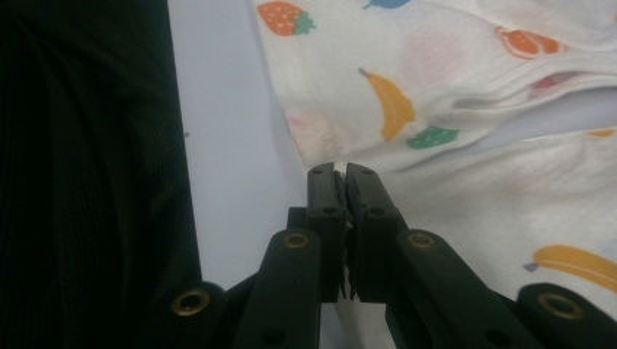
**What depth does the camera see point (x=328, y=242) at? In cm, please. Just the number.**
7.7

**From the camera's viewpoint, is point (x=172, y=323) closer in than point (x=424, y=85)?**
yes

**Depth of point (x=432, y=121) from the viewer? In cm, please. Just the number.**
13.2

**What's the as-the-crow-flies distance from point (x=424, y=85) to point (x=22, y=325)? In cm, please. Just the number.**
20.3

